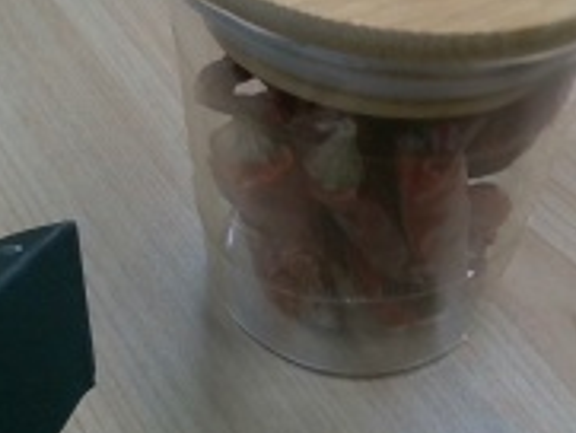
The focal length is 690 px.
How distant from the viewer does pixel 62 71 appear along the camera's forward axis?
0.603 feet

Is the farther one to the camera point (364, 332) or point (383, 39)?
point (364, 332)

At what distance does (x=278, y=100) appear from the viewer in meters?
0.082

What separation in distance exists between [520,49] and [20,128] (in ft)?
0.441

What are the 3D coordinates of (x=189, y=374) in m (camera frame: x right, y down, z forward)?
(-0.018, 0.029, 0.130)

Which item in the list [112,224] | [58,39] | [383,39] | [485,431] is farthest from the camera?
[58,39]

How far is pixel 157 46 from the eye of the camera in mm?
190

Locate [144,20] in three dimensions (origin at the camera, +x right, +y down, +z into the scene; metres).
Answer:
(-0.039, -0.055, 0.197)

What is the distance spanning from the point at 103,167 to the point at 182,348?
0.052 m

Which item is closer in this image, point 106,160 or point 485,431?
point 485,431

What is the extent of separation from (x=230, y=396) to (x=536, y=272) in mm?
64

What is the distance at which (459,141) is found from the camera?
0.270ft

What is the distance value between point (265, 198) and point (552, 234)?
2.86 inches

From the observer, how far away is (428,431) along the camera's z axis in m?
0.119

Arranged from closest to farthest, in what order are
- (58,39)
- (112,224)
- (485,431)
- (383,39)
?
(383,39), (485,431), (112,224), (58,39)

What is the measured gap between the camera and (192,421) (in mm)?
124

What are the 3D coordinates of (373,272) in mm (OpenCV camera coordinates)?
(13, 8, 104)

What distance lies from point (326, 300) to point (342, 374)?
0.068 feet

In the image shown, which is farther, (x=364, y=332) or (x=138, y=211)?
(x=138, y=211)

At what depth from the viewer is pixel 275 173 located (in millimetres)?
94

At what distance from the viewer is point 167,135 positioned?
0.556 ft

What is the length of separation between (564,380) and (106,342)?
8.5cm

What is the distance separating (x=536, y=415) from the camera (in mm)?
118
